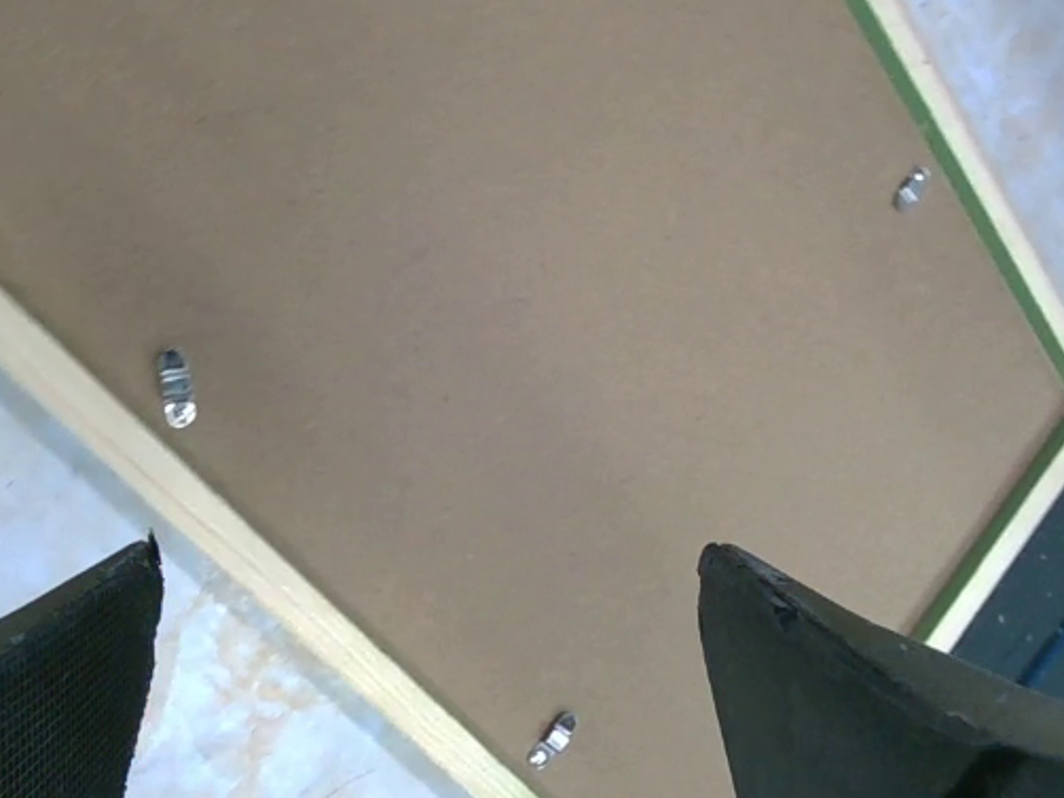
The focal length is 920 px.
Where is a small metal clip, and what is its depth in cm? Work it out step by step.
Pixel: (170, 365)
Endpoints: (170, 348), (181, 425)
Size in pixels = √((181 - 170)² + (425 - 348)²) = 78 px
Physical size ≈ 2.3 cm
Distance = focal length · physical size / size in pixels = 920 · 2.3 / 78 = 27.1 cm
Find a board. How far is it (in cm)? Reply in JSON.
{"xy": [474, 185], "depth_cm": 30.2}
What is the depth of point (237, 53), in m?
0.270
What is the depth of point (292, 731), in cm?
30.4
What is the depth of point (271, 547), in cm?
28.6
